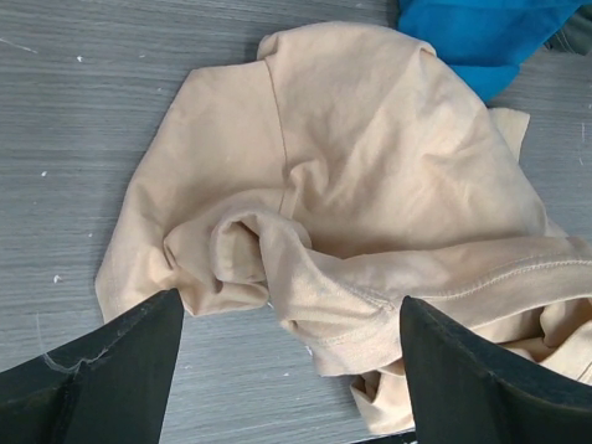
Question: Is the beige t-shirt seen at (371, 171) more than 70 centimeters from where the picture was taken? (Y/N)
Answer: N

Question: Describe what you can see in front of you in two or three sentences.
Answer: A crumpled beige garment with visible seams is spread over a grey, wood-grain surface. Something bright blue and a dark item are partly in view at the top right. Two black gripper fingers reach in from the bottom of the view.

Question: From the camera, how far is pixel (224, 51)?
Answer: 33.0 centimeters

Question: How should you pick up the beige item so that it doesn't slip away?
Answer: Pinch a raised fold firmly between your fingers and lift slowly.

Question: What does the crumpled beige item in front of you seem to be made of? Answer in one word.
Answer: Fabric

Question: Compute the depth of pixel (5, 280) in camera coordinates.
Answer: 29.4 centimeters

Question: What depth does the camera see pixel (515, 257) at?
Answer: 28.0 centimeters

